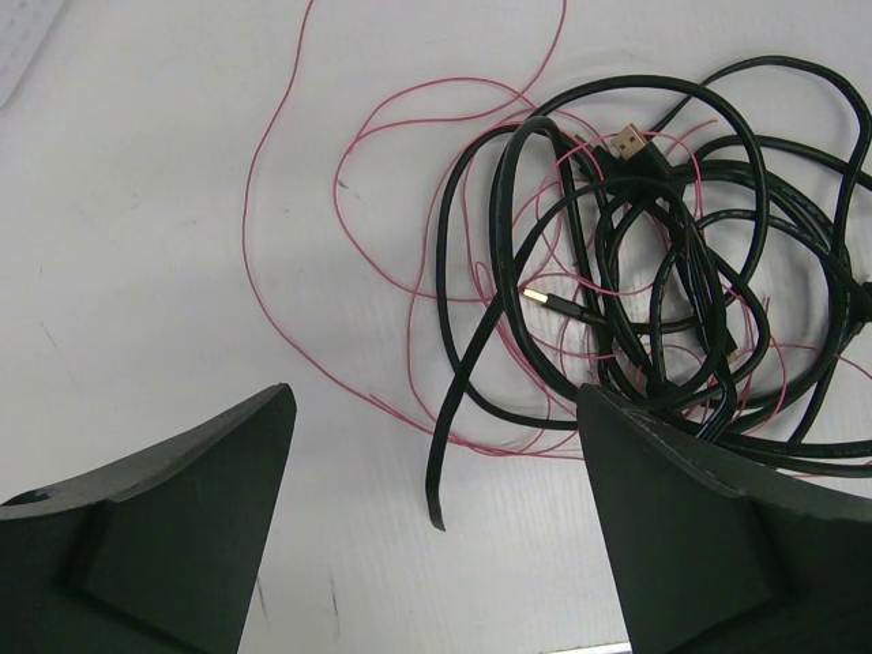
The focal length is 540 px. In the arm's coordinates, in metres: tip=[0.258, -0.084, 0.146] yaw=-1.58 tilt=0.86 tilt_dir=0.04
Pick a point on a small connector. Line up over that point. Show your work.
Small connector: pixel (631, 142)
Where the gripper would land: (451, 361)
Offset right in the image ≈ 0.084 m
Offset up in the image ≈ 0.104 m
Image right, in the arm's axes = (cos(yaw), sin(yaw)) = (cos(-1.58), sin(-1.58)) = (-0.009, -1.000)
Image up, in the arm's axes = (-sin(yaw), cos(yaw)) = (1.000, -0.009)
Move = offset right · image right + offset up · image up = 0.084 · (-0.009, -1.000) + 0.104 · (1.000, -0.009) = (0.103, -0.085) m
Goal = tip + move = (0.258, -0.084) + (0.103, -0.085) = (0.361, -0.169) m
Distance to move = √(0.103² + (-0.085)²) = 0.134 m
Lined up already (within 0.02 m)? 0.134 ≥ 0.02, so no
